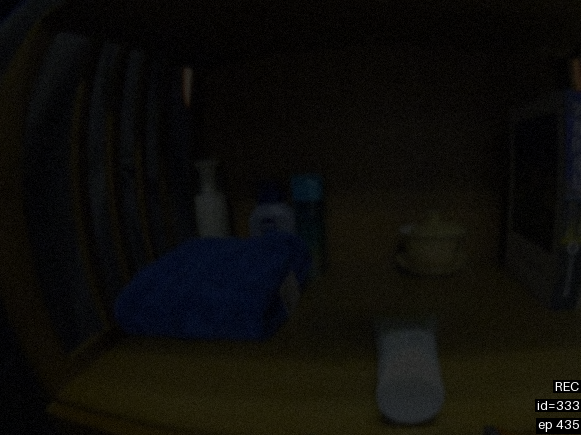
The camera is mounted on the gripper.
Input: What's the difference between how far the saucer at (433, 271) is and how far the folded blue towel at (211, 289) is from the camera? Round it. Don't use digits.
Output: nine centimetres
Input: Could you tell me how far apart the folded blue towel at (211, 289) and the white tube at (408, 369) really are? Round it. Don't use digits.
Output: twenty-one centimetres
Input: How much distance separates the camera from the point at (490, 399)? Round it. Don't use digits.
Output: seventeen centimetres
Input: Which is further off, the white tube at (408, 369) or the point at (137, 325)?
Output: the point at (137, 325)
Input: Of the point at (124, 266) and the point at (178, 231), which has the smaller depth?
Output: the point at (124, 266)
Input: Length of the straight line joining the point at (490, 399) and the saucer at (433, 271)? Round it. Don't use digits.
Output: twenty-six centimetres
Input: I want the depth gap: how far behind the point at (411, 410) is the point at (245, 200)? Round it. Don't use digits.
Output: forty-one centimetres
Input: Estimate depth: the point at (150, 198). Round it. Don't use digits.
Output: forty-five centimetres
